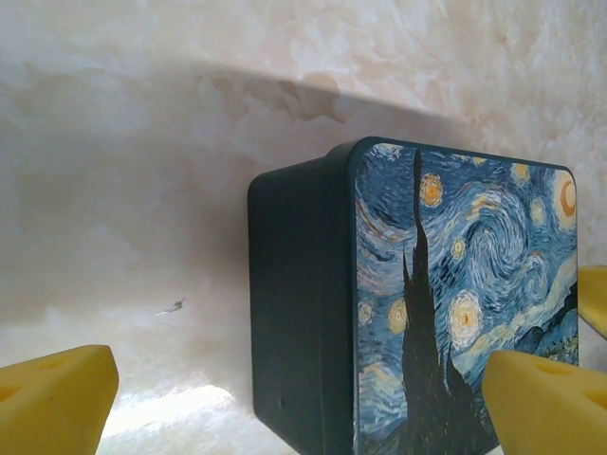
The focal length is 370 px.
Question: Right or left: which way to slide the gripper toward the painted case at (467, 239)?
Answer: I'm going with right.

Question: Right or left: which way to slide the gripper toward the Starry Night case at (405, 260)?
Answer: I'm going with right.

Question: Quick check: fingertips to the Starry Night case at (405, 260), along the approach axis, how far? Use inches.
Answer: The Starry Night case at (405, 260): 1.6 inches.

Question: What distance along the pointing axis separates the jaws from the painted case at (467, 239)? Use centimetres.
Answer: That'd be 6.3 centimetres.

